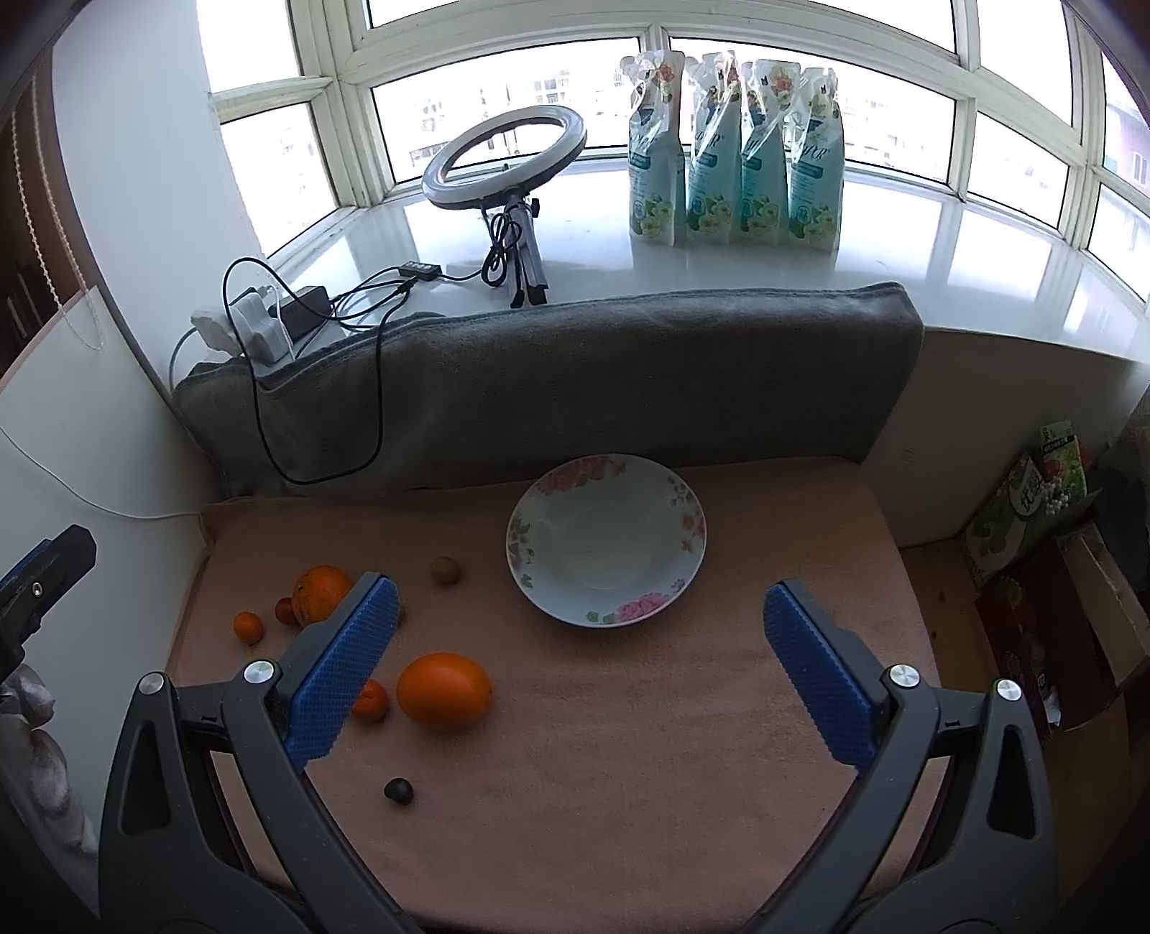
<question>Lit by the same flash from equal distance, which of the flowered white plate @ (609,537) or the orange @ (445,692) would block less of the light?</question>
<answer>the orange</answer>
<question>The flowered white plate @ (609,537) is smaller than the orange @ (445,692) in real life: false or true?</question>
<answer>false</answer>
